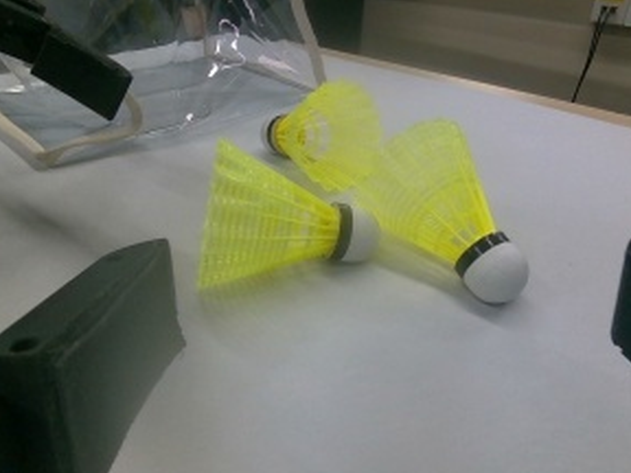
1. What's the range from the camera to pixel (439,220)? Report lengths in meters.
approximately 0.204 m
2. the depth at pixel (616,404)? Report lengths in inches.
approximately 6.0 in
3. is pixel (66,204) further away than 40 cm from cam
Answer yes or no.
no
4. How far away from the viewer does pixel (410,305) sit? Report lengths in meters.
approximately 0.198 m
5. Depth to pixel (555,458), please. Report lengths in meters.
approximately 0.139 m
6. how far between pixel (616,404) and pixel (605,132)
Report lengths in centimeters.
approximately 27.7 cm
